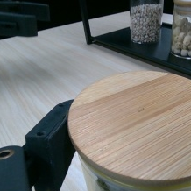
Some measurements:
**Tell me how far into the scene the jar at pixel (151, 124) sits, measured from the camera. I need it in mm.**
That's 70 mm.

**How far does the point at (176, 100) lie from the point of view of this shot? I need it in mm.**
81 mm or so.

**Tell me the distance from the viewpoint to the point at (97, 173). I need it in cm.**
Close to 6.2 cm.

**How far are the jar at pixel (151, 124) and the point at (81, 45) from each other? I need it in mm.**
They're about 442 mm apart.

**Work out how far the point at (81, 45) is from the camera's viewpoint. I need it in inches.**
Its depth is about 19.2 in.

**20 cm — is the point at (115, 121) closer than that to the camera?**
Yes.

